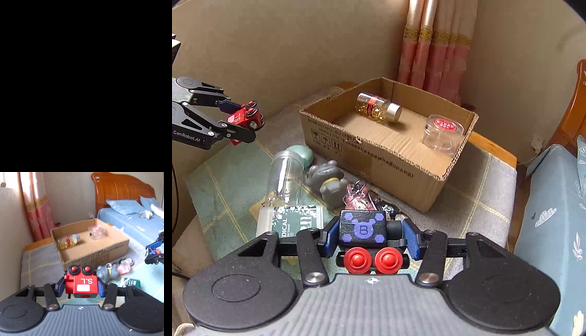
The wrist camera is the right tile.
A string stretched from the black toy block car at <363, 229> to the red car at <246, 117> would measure 19.5 centimetres.
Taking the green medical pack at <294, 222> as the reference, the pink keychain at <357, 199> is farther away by 4.5 centimetres.
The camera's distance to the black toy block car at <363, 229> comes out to 11.8 centimetres.
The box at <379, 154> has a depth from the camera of 25.0 centimetres.
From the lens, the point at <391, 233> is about 12.3 centimetres away.
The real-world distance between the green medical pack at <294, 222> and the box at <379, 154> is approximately 13.6 centimetres.
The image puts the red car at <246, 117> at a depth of 18.7 centimetres.
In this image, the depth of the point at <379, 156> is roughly 25.1 centimetres.
